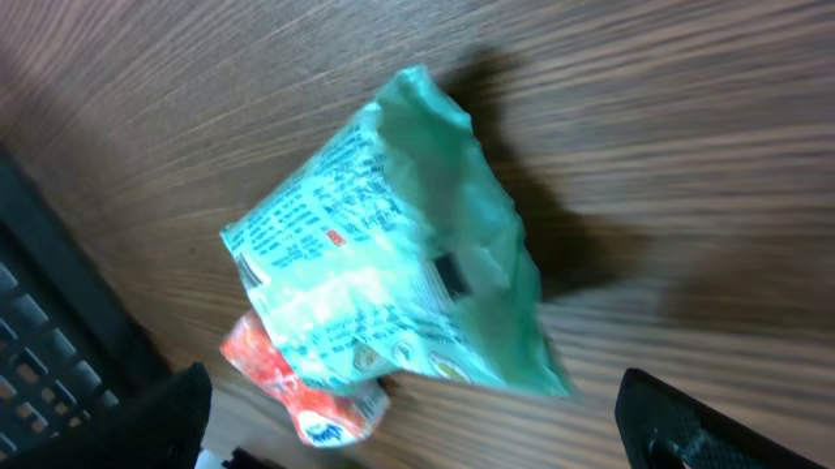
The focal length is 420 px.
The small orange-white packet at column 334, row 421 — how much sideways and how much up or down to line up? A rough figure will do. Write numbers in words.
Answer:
thirty-four millimetres left, seventy-six millimetres down
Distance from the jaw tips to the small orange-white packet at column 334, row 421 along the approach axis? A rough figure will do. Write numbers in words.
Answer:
fifty-eight millimetres
